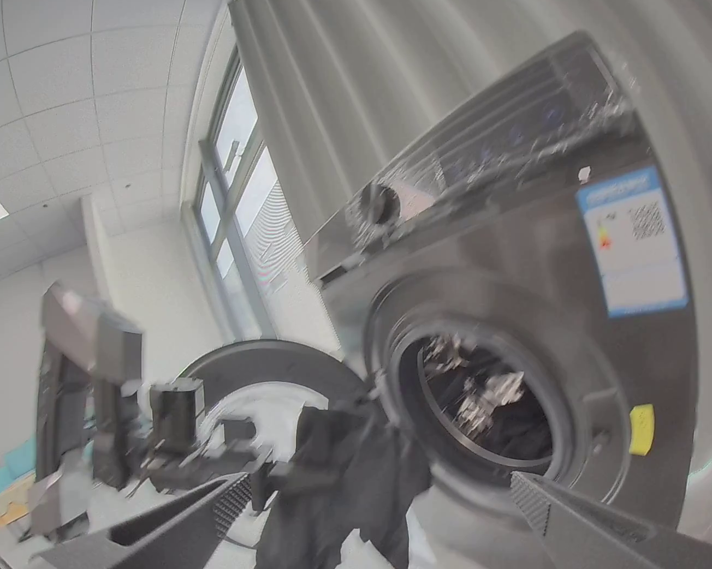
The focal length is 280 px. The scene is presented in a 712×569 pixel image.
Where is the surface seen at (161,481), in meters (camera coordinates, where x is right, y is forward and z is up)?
(-0.185, 0.192, -0.171)

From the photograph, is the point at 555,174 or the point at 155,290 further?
the point at 155,290

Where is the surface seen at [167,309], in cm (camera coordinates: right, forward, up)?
(-257.2, 349.1, -26.2)

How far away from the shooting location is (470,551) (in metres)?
0.42

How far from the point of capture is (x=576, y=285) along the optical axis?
0.672 ft

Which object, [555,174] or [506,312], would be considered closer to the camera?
[555,174]

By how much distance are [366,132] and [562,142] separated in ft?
2.77

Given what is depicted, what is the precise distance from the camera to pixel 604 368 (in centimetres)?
19.4

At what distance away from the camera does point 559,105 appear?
175 millimetres

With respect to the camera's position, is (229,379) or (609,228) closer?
(609,228)

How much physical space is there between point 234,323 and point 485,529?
3923 millimetres

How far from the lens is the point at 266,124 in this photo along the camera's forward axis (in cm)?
132.9

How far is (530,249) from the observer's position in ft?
0.77

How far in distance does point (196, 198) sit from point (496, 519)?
4466mm

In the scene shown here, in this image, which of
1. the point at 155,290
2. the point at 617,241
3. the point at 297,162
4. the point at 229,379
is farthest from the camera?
the point at 155,290

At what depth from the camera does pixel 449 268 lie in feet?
1.04

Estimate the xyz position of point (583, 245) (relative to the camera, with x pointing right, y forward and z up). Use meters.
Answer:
(0.186, 0.194, 0.039)

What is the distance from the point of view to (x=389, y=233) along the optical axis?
1.219 ft

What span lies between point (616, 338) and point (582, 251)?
0.08 meters

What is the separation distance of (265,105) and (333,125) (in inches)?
22.57

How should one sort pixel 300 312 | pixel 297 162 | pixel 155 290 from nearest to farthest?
pixel 297 162 < pixel 300 312 < pixel 155 290

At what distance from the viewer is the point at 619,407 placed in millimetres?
183

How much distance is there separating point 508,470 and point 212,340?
13.338 ft
